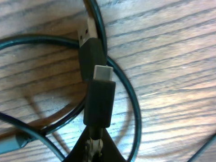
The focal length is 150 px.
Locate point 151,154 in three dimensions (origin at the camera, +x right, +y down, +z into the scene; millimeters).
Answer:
(39, 66, 132)

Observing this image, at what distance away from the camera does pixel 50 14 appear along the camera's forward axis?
0.08 m

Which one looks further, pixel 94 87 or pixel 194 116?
pixel 194 116

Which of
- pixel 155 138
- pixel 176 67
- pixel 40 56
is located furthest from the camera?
pixel 155 138

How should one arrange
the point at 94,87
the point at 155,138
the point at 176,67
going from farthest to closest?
1. the point at 155,138
2. the point at 176,67
3. the point at 94,87

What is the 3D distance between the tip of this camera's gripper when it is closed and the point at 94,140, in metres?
0.03

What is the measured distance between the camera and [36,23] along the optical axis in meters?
0.08

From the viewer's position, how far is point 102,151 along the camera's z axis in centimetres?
6.3

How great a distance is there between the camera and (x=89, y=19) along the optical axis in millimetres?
81

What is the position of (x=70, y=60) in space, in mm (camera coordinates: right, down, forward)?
(-23, -13, 89)

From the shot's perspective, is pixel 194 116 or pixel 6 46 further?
pixel 194 116

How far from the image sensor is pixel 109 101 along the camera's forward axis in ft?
0.22

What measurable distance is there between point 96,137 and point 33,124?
58mm

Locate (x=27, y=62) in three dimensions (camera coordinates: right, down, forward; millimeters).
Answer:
(-49, -11, 84)

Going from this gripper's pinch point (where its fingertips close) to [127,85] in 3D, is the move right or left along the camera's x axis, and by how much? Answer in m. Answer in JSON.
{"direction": "right", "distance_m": 0.020}

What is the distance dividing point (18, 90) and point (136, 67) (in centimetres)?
7.8

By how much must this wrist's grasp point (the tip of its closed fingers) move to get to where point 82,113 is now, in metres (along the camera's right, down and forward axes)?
(-0.011, -0.011, 0.009)

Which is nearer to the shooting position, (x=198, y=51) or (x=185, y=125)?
(x=198, y=51)

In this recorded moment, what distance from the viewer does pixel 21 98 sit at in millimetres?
92

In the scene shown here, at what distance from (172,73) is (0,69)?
11.2 centimetres

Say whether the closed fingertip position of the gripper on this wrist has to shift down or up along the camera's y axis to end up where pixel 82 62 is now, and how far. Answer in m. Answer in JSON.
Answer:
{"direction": "up", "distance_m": 0.044}

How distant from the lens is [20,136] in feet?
0.31

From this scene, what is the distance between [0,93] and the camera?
0.09 meters

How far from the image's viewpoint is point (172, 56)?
0.10 meters

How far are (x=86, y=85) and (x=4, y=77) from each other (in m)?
0.05

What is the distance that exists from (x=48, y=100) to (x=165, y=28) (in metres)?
0.09

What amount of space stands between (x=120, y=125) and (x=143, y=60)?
5.2 cm
